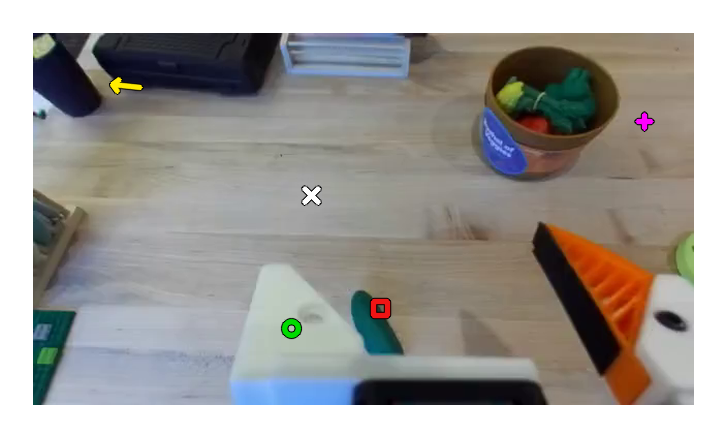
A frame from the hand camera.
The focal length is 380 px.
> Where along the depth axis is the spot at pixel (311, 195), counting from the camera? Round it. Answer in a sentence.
That's 0.48 metres.
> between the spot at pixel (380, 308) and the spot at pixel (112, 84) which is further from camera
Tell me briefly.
The spot at pixel (112, 84), I'd say.
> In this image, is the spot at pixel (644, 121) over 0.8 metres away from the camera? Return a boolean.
False
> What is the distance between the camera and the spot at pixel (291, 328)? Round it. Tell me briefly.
0.10 metres.
